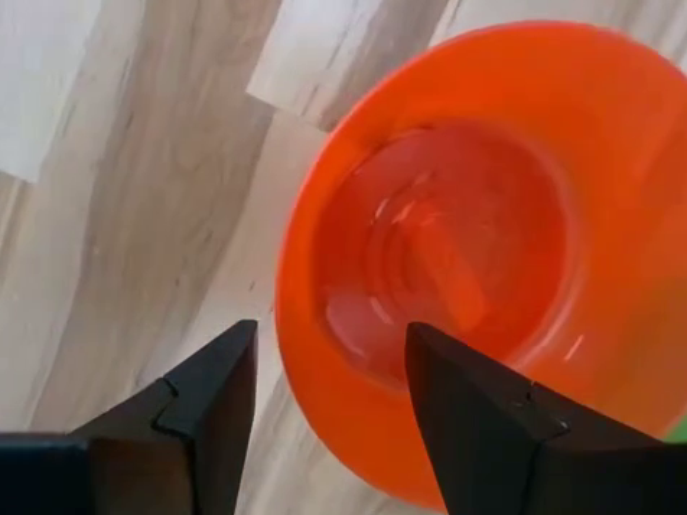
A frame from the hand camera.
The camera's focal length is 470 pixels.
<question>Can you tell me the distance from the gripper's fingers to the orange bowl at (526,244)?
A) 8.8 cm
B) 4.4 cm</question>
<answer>A)</answer>
